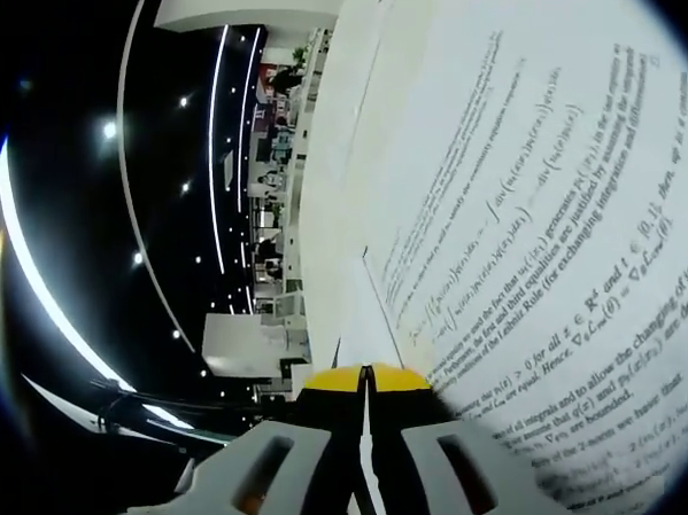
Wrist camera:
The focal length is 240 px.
From the viewpoint of this photo, the spot at x=293, y=226 is 2574 mm away.
Looking through the camera, the spot at x=334, y=402 is about 73 mm away.
The Euclidean distance from the spot at x=451, y=114 to the spot at x=293, y=226 measures 2586 mm.
The offset in depth of the spot at x=451, y=114 relative to the spot at x=522, y=219 is 25 mm.
Going straight from the spot at x=408, y=162 to the spot at x=334, y=402 covers 109 mm.
The camera sees the spot at x=364, y=454 at a depth of 173 mm.
